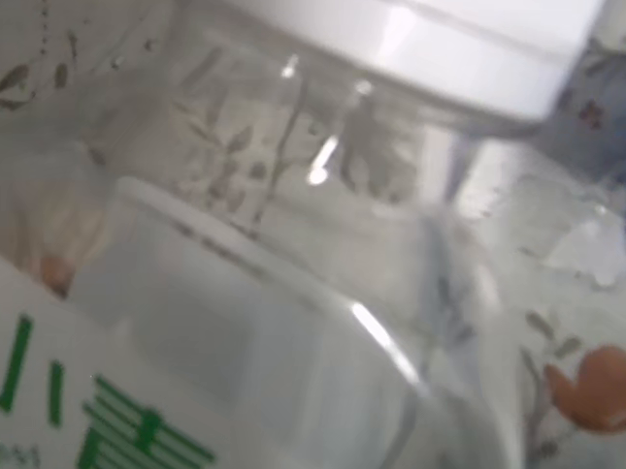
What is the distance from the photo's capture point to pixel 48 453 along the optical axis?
0.069 m

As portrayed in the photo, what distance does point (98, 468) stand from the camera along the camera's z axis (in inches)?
2.70

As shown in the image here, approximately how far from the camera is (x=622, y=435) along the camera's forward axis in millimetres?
105

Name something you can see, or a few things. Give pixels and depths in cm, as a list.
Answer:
- lime-label bottle (212,445): 6.4 cm

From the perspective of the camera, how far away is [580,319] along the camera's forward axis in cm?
10.0

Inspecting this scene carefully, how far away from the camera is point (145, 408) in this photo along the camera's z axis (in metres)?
0.065

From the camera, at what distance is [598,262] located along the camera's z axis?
0.320 feet

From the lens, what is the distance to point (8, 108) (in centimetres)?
10.2

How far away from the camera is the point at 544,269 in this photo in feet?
0.324
